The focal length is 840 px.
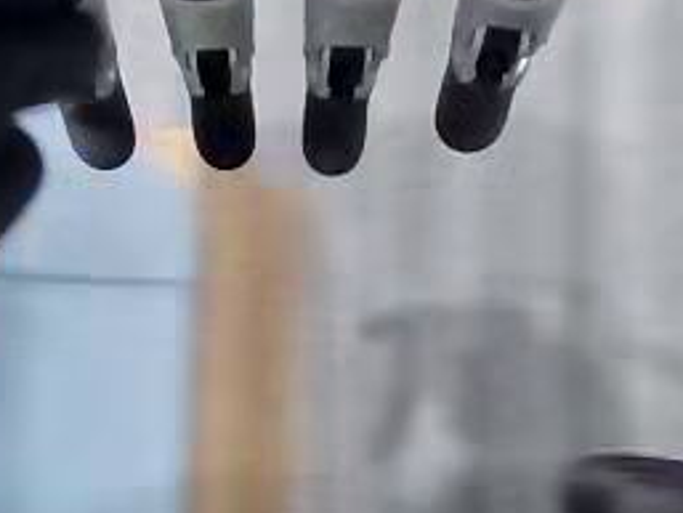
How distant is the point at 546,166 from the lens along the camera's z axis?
586 mm

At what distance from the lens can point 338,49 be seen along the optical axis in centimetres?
16.9

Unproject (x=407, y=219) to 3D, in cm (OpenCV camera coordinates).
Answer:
(4.5, -2.6, 60.2)

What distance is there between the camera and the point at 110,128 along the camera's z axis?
0.173 meters

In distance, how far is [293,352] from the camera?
0.616m

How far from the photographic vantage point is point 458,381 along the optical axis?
593 mm

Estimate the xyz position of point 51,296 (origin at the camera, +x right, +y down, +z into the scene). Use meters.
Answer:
(-0.144, 0.020, 0.403)

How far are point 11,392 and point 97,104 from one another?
0.254 metres

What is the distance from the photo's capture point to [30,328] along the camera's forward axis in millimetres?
386

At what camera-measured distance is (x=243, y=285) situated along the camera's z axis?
0.620 metres

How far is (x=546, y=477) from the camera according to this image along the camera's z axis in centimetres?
58.0

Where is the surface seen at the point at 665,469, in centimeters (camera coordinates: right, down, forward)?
(17.0, 11.4, 47.9)

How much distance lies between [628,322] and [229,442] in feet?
0.934

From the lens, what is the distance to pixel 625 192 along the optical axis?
575mm
